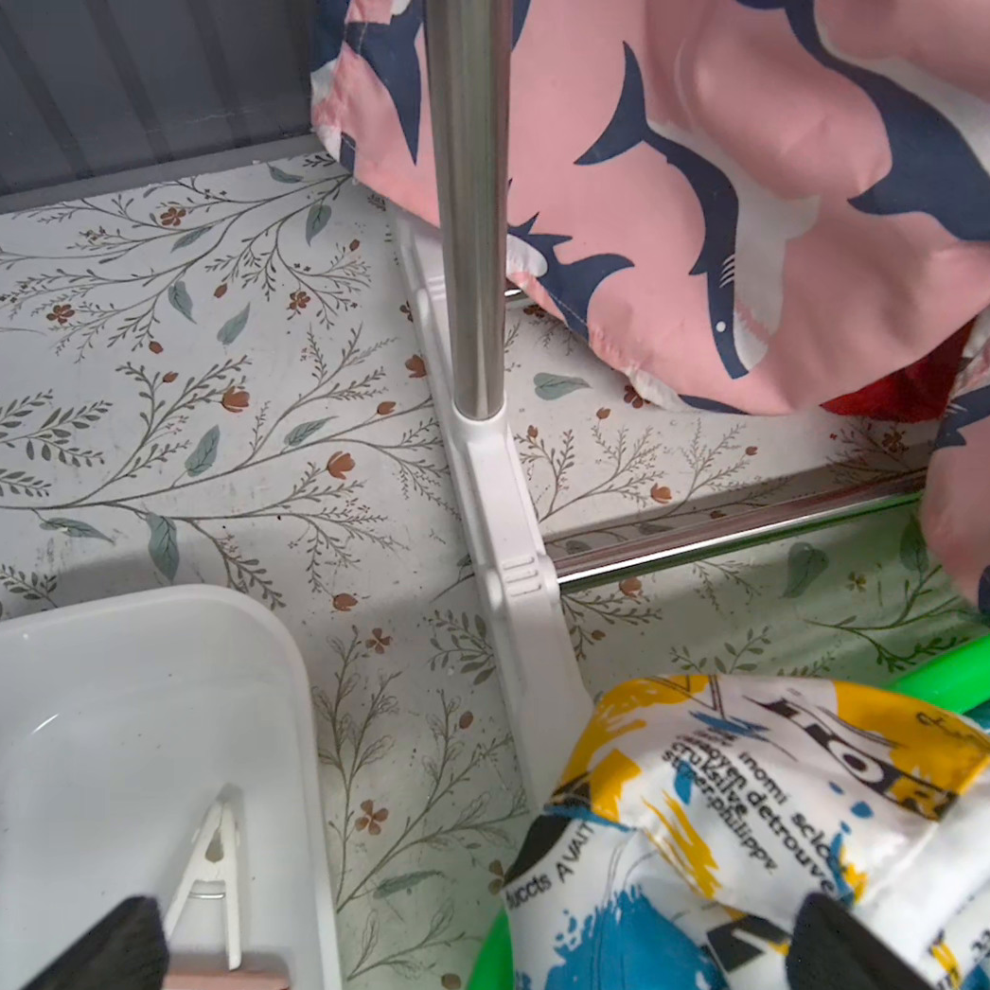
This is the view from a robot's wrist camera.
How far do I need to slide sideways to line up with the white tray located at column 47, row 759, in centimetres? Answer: 19.0 left
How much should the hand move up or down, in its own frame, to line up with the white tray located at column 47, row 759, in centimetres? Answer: 11.3 down
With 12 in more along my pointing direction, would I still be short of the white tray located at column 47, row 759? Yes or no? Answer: No
